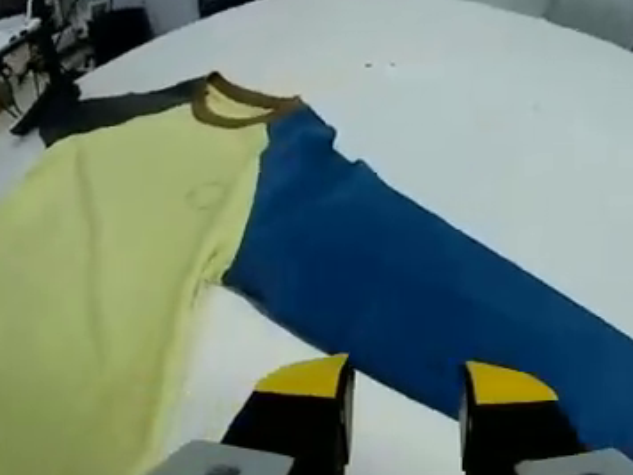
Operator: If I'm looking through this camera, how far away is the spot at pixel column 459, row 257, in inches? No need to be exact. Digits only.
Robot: 9
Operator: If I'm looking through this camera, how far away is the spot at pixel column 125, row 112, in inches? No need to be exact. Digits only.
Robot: 16
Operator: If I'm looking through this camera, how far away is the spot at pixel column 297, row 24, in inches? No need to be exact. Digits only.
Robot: 24
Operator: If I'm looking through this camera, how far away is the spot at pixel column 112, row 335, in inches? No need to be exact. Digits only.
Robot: 8
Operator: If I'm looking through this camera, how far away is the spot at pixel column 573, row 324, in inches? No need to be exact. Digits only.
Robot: 7
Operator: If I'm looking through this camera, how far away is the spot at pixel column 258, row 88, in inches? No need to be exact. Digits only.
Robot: 17
